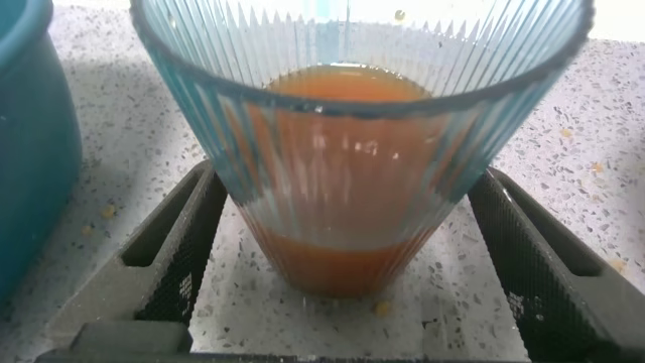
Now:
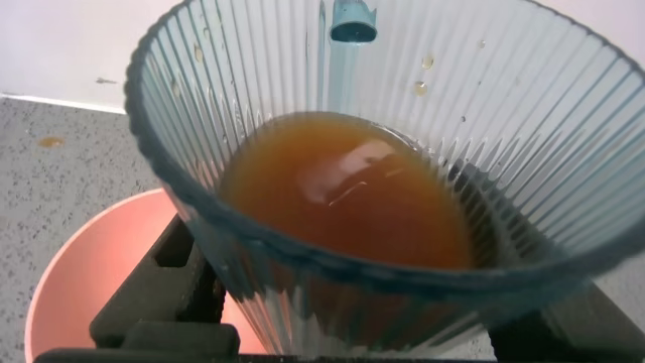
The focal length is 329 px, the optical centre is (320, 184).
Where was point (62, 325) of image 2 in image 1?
out of view
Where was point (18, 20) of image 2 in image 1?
out of view
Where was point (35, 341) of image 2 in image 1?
out of view
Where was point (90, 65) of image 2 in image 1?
out of view
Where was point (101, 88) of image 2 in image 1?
out of view
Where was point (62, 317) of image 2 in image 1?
out of view
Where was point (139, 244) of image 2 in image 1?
out of view
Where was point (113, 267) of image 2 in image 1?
out of view
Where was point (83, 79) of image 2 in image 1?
out of view
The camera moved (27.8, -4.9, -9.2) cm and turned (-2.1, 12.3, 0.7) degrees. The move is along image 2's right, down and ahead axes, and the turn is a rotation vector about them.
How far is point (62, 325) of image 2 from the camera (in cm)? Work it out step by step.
Match in image 1: out of view, so can't triangulate
Estimated depth ≈ 19.1 cm
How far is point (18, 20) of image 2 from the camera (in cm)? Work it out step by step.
Match in image 1: out of view, so can't triangulate
Estimated depth ≈ 26.4 cm
